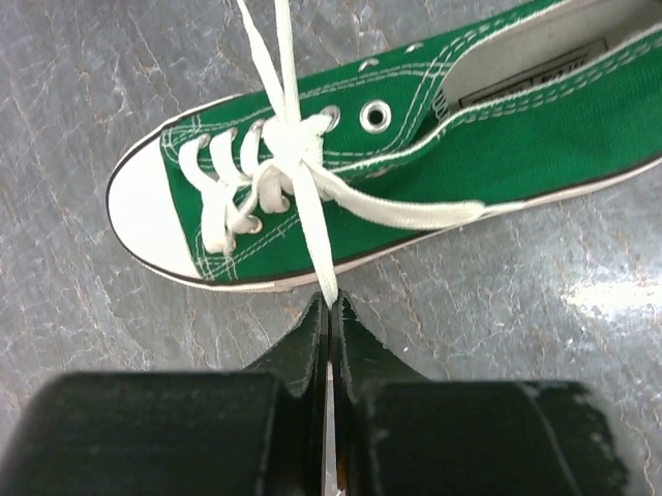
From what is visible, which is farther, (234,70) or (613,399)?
(234,70)

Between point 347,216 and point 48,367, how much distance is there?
282 mm

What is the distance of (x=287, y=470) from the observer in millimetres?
47

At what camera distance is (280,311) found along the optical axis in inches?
8.63

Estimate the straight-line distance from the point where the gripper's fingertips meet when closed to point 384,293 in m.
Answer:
0.053

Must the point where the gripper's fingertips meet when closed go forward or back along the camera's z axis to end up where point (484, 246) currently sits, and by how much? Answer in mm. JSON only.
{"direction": "forward", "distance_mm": 27}

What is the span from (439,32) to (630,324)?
14.4 centimetres

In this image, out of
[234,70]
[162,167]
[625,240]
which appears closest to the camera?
[625,240]

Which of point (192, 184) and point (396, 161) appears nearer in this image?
point (396, 161)

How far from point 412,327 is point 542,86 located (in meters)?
0.116

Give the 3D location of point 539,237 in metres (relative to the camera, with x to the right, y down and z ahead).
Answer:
(0.084, -0.005, 0.168)

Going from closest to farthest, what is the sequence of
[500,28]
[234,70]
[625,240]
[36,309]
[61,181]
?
[500,28], [625,240], [234,70], [61,181], [36,309]

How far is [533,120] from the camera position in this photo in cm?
12.5

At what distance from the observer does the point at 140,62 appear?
9.21 inches

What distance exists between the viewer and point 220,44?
0.697 ft

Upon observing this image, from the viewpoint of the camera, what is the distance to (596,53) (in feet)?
0.446

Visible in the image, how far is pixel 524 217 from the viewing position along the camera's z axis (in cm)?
16.9

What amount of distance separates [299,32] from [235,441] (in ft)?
0.670

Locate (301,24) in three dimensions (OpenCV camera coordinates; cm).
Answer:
(-1.7, -10.9, 19.4)

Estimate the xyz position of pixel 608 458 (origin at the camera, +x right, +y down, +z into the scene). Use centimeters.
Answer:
(2.0, 1.6, 3.0)

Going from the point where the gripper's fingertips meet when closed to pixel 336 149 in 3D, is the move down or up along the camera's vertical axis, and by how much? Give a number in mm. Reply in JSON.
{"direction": "up", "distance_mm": 50}

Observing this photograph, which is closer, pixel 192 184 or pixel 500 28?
pixel 500 28

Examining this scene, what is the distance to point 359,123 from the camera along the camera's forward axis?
0.411ft

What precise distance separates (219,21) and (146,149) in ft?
0.265

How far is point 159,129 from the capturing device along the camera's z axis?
193 millimetres

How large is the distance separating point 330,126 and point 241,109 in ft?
0.198

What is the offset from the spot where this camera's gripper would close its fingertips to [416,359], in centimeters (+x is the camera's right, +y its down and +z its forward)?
(4.0, 3.4, 4.5)
